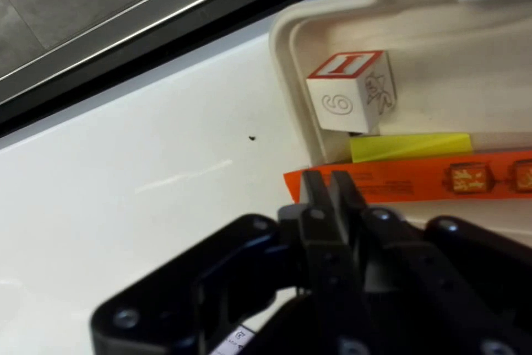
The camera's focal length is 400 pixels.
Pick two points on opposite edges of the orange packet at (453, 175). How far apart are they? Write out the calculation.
Real size ≈ 2.1 cm
Edge pixels: (453, 157), (454, 198)
Apparent size = sqrt((454 - 453)^2 + (198 - 157)^2) = 41 px
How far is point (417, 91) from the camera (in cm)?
20.0
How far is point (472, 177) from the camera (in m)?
0.191
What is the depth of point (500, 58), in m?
0.178
